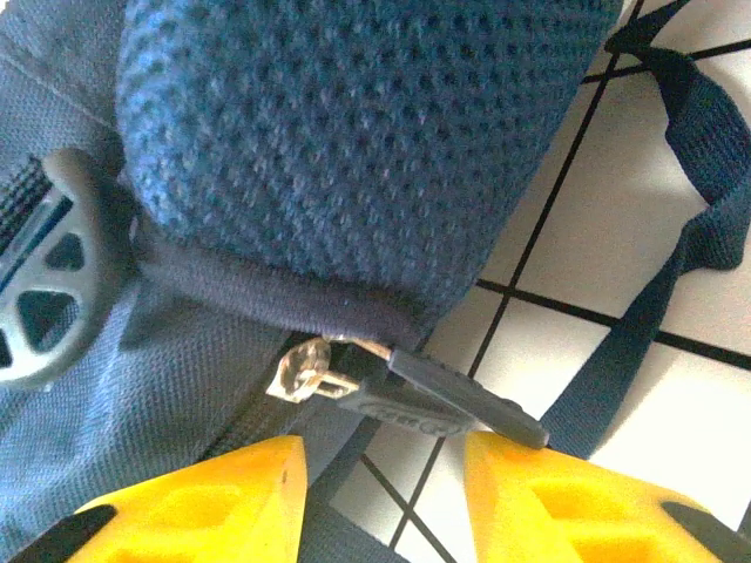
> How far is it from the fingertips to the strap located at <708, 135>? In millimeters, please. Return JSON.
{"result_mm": 140}
